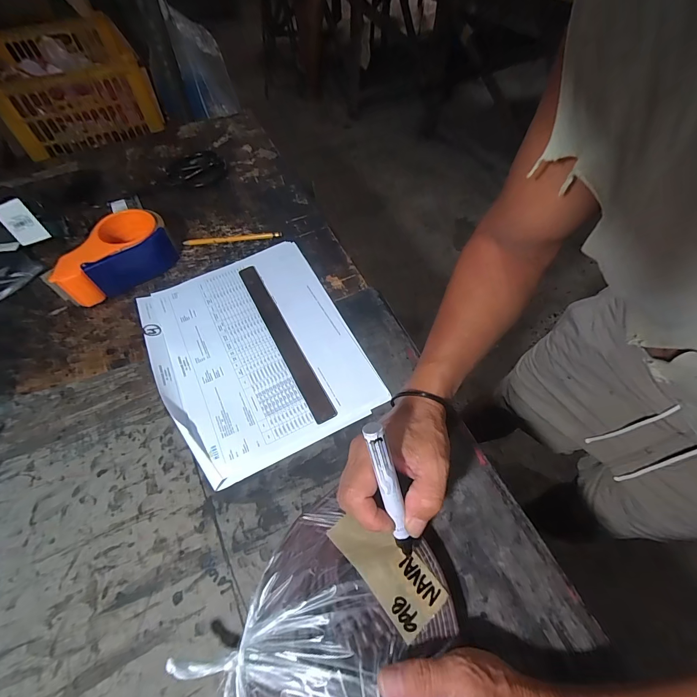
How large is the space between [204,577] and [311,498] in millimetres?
113

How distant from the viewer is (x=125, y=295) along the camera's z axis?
476mm

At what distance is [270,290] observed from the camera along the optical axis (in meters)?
0.475

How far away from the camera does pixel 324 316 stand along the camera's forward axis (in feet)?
1.470

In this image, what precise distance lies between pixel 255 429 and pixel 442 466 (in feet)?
0.671

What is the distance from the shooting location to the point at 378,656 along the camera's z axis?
242 millimetres

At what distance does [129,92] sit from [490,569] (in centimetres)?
108.6

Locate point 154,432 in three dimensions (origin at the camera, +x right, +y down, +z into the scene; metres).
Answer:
(-0.216, 0.093, 0.368)

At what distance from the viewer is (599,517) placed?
55.0 cm

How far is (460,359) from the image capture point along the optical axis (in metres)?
0.314

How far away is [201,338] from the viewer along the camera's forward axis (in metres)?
0.430

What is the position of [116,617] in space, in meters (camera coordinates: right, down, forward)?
(-0.198, 0.230, 0.283)

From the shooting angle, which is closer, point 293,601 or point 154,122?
point 293,601

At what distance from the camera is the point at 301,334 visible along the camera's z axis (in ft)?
1.425

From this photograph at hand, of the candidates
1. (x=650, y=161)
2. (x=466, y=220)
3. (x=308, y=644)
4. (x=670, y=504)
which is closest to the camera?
(x=650, y=161)

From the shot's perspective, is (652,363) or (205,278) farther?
(205,278)

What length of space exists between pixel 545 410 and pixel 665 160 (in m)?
0.513

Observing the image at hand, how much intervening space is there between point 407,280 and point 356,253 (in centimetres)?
29.5

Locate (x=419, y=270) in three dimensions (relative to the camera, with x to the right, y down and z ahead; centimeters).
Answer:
(32.5, -35.8, 151.9)

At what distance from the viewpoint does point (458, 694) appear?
8.48 inches

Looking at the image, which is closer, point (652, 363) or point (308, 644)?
point (308, 644)

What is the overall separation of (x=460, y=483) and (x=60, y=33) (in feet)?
4.534

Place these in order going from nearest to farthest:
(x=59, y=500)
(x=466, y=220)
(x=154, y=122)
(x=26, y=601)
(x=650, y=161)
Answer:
(x=650, y=161), (x=26, y=601), (x=59, y=500), (x=154, y=122), (x=466, y=220)
